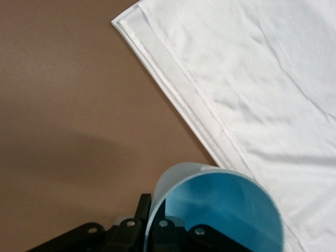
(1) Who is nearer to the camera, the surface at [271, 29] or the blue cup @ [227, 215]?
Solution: blue cup @ [227, 215]
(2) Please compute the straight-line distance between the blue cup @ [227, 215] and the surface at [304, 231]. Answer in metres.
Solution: 0.287
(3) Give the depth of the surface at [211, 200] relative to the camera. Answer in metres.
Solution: 0.208
